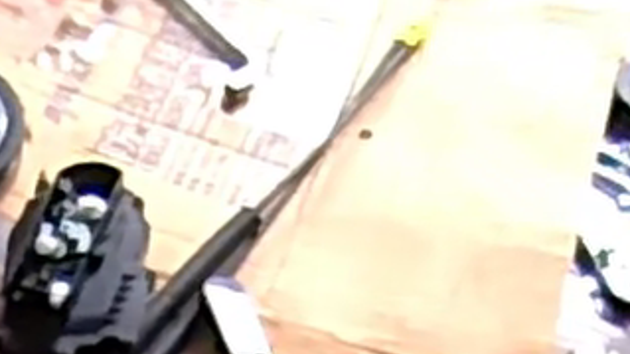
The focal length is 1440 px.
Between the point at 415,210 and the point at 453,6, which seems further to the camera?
the point at 453,6

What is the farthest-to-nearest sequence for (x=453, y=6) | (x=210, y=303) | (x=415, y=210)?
(x=453, y=6) > (x=415, y=210) > (x=210, y=303)

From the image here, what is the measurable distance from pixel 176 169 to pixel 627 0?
1.279 feet

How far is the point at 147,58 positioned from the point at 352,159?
163mm

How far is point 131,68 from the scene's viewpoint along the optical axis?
39.39 inches

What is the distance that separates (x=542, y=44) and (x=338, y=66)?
148 millimetres

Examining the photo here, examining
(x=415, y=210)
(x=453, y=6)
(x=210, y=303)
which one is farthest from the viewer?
(x=453, y=6)

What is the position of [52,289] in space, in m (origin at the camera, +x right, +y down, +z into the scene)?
(-0.147, 0.063, 0.797)

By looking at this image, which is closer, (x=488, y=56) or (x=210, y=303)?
(x=210, y=303)

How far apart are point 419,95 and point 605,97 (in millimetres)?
128

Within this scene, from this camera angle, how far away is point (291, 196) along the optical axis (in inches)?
37.48

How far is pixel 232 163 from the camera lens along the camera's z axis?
3.127 ft

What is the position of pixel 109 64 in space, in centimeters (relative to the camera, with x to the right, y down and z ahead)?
(-14.4, -7.9, 100.0)

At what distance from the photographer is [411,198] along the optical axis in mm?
962

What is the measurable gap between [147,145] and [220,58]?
0.100 meters

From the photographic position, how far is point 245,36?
1.032 meters

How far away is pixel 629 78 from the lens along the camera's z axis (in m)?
1.045

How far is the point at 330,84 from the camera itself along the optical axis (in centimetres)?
101.5

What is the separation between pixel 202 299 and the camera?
85.4 centimetres

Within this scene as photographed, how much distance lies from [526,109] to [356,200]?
0.476 ft

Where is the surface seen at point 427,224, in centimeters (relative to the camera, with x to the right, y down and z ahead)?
(7.3, 3.1, 95.0)

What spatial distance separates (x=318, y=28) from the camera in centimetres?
104.3

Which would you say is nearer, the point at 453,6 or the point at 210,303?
the point at 210,303
